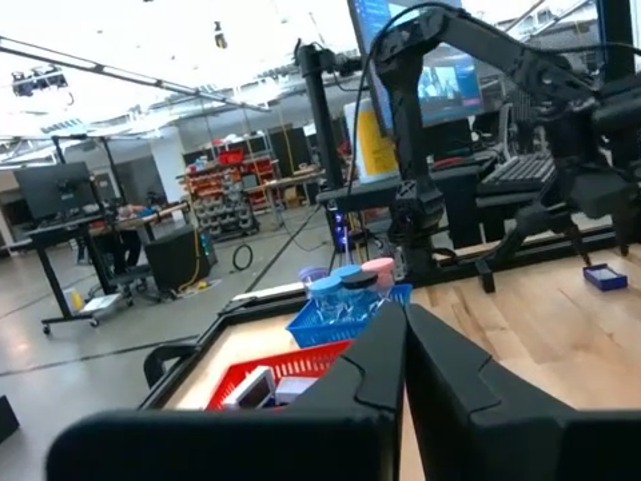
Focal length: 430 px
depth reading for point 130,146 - 4555 mm.
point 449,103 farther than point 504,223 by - 237 mm.
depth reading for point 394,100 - 676 mm.
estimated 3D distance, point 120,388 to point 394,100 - 2170 mm.
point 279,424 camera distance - 35 mm.
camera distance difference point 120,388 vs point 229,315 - 1505 mm.
